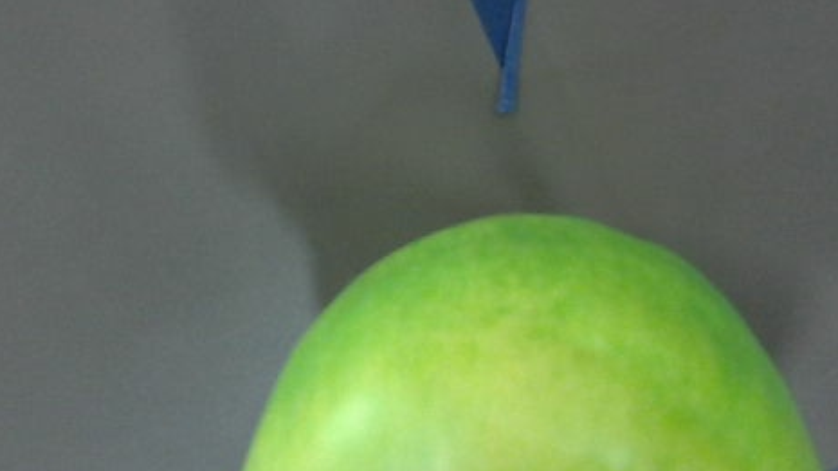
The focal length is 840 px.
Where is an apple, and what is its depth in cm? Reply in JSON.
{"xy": [528, 414], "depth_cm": 10.1}
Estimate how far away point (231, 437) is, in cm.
17.6
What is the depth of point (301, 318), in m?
0.166
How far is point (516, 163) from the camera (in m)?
0.152
